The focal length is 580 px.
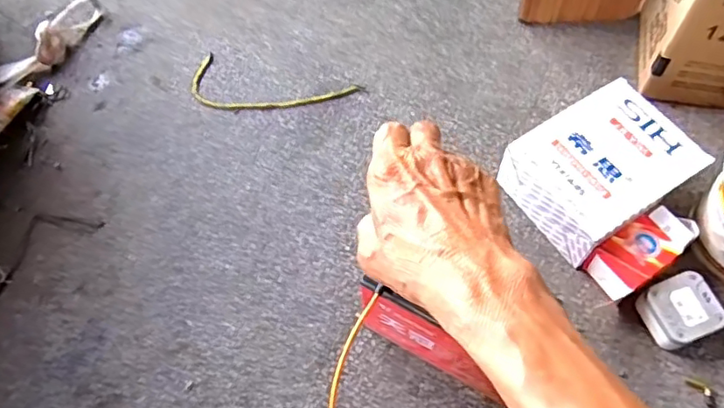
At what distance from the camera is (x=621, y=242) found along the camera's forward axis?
67.5 cm

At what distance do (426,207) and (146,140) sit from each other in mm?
664

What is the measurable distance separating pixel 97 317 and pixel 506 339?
63.7cm

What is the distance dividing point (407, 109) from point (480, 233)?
1.921 feet

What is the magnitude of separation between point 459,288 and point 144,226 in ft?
2.04

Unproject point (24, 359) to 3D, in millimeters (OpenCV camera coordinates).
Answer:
(-414, 191, 707)

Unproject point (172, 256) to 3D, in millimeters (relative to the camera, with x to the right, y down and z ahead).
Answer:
(-253, 70, 769)

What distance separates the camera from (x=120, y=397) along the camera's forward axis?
0.69 m

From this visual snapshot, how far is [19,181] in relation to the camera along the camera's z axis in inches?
32.36

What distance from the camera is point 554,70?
86.7 centimetres

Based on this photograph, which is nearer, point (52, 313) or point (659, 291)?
point (659, 291)

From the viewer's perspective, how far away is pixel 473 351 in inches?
9.83

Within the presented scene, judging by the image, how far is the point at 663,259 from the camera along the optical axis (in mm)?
661

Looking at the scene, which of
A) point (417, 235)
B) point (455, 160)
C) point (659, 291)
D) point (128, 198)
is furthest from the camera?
point (128, 198)

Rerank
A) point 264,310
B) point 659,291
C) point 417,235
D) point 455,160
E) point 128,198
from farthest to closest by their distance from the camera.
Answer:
point 128,198 > point 264,310 > point 659,291 > point 455,160 > point 417,235

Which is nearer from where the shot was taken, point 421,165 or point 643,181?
point 421,165

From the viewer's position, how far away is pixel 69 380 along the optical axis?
2.276 ft

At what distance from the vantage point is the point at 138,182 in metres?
0.82

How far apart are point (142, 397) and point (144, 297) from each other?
0.13m

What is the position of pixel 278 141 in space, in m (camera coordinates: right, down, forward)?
(-0.121, -0.091, 0.835)

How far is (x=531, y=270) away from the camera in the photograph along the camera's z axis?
0.870 ft

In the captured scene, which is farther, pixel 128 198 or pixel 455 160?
pixel 128 198

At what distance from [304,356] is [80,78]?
1.902 feet
